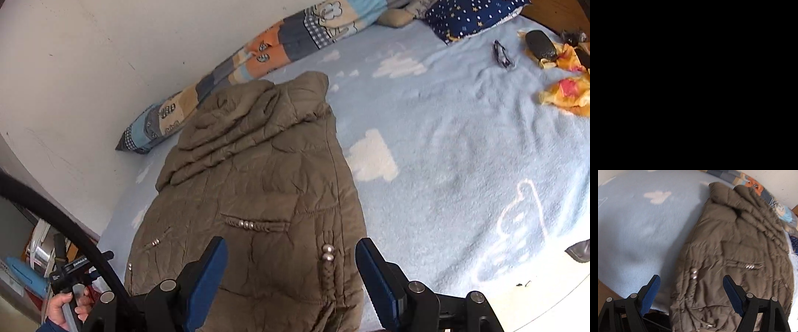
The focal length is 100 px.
Q: Not the pixel distance, the real one: how far is the light blue cloud-print bed cover at (634, 222) from the large olive-brown quilted jacket at (732, 255)? (in mm) No need to be exact. Spell it out.
A: Two hundred thirty-seven millimetres
Q: how far away is the large olive-brown quilted jacket at (732, 255) from the camera in this shot
(in mm) No need to be exact. Spell it out.
A: One hundred seventy-nine millimetres
Q: Depth estimate for the light blue cloud-print bed cover at (634, 222), please. (in mm) No need to be exact. Spell it out.
A: One hundred eighty-five millimetres
Q: Give me the depth of the surface at (746, 275). (in mm) No need to be exact. Spell it out.
A: One hundred seventy-four millimetres
Q: Work out how far the surface at (714, 295) is from the camera's viewpoint. (in mm) No need to be exact. Spell it out.
A: One hundred forty-four millimetres
Q: Say which is nearer to the lens: the surface at (659, 178) or the surface at (691, 254).
A: The surface at (691, 254)
Q: In this picture, how far from the camera is the surface at (666, 246)? (in mm) No need to be exact. Spell it out.
A: One hundred eighty-seven millimetres
Q: how about the surface at (758, 284), is it farther than 300 millimetres from the camera
A: No
